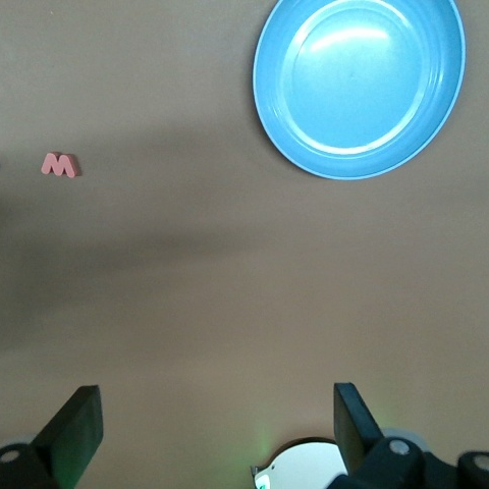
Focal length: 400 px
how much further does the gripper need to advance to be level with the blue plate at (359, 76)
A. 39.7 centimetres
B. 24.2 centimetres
B
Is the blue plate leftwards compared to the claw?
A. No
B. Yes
A
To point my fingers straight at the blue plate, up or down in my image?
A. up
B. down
A
